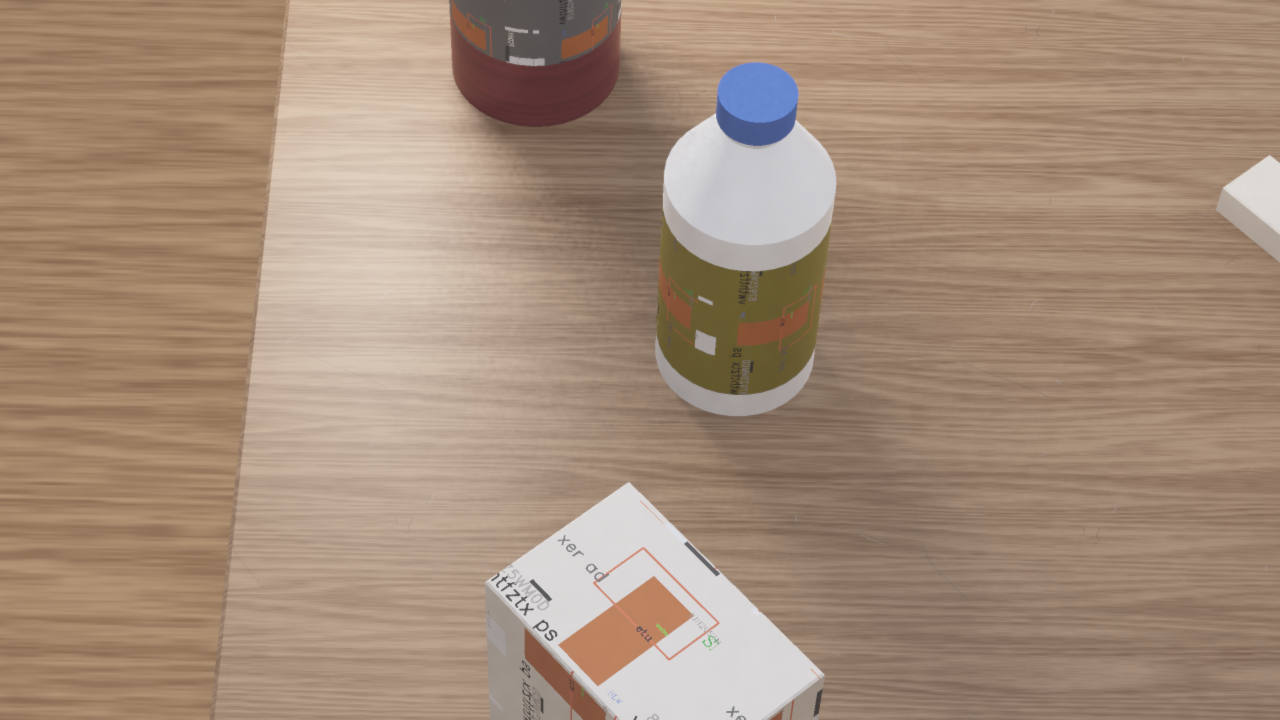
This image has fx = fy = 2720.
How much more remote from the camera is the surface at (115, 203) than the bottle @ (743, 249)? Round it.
Around 40 inches.
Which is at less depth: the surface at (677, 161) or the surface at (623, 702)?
The surface at (623, 702).
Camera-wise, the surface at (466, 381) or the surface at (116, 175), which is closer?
The surface at (466, 381).
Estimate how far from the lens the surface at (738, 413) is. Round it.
Around 44 inches.
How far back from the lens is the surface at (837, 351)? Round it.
Around 45 inches.
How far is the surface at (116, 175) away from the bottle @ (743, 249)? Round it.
Around 44 inches.
